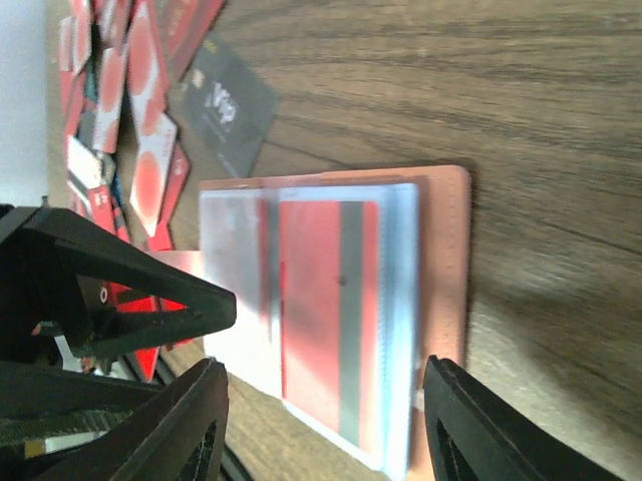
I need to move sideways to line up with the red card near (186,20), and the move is 84mm to the left.
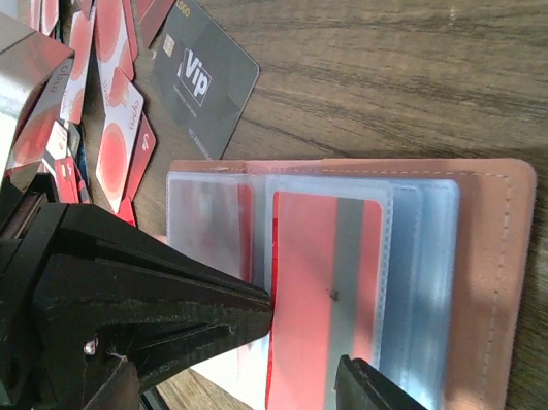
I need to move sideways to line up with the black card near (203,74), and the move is 16mm to the left.
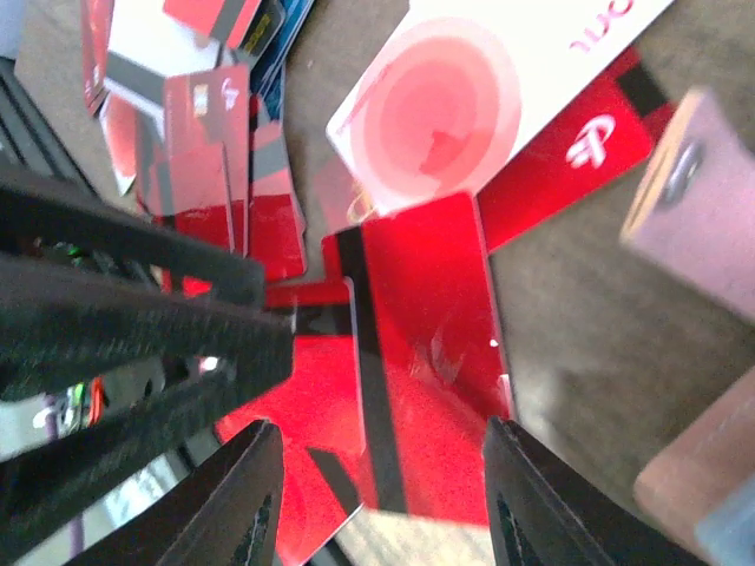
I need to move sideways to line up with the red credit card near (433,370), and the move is 14mm to the right.
